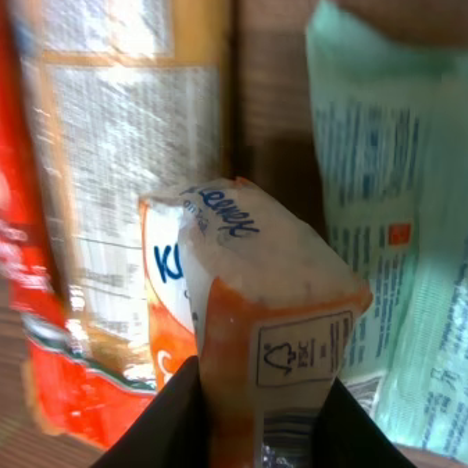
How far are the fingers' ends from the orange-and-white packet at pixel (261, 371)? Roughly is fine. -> Roughly 0.04 metres.
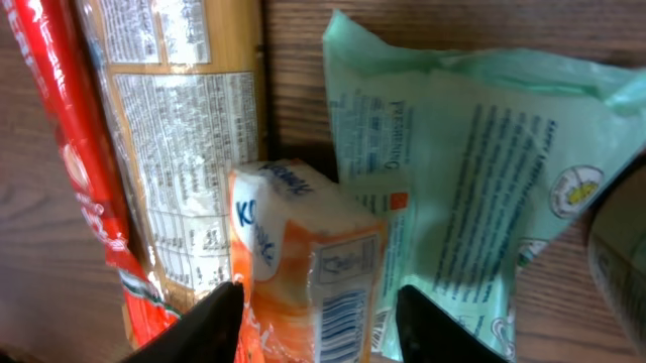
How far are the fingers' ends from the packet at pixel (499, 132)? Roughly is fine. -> Roughly 0.07 metres.
